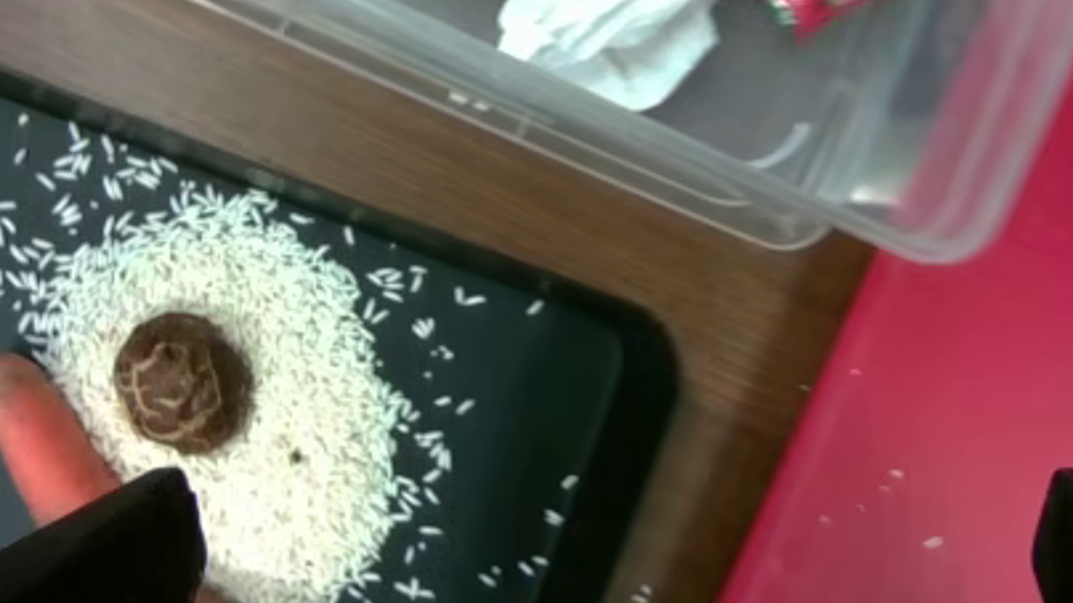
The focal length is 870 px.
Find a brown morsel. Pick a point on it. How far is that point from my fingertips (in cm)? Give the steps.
Where the fingertips would meet: at (616, 514), depth ≈ 9.5 cm
Brown morsel: at (184, 381), depth ≈ 25.0 cm
Ahead = object depth - fingertip depth = 25.0 - 9.5 = 15.5 cm
Right of the fingertips ≈ -12.7 cm
Down from the fingertips ≈ 1.6 cm
Distance = √(ahead² + right² + down²) = √(15.5² + (-12.7)² + 1.6²) = 20.1 cm
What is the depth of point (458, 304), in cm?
29.5
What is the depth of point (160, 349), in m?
0.253
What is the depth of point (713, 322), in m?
0.318
